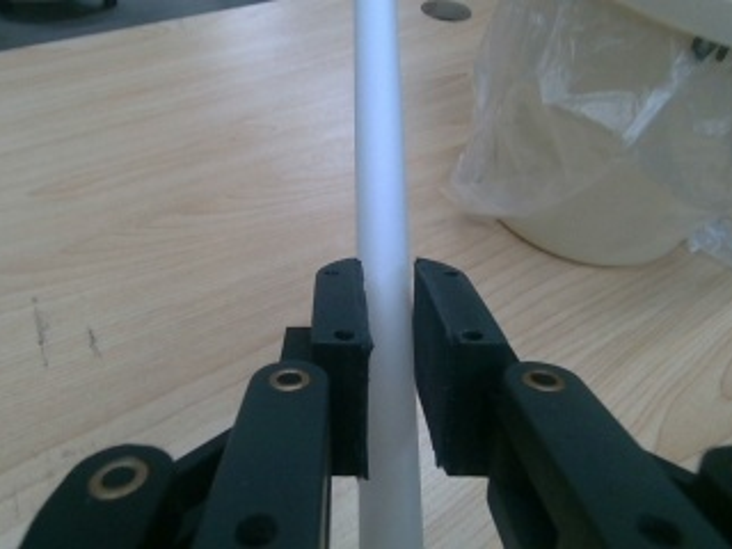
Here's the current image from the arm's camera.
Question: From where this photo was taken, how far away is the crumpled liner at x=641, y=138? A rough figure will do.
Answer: about 20 cm

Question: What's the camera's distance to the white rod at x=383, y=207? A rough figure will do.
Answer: about 11 cm

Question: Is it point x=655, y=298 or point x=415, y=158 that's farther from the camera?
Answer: point x=415, y=158

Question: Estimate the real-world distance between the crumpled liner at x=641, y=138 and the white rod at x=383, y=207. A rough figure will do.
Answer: about 15 cm

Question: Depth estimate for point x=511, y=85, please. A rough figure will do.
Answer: about 24 cm

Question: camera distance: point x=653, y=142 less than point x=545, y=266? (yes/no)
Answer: yes

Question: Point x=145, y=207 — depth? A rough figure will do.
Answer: about 28 cm

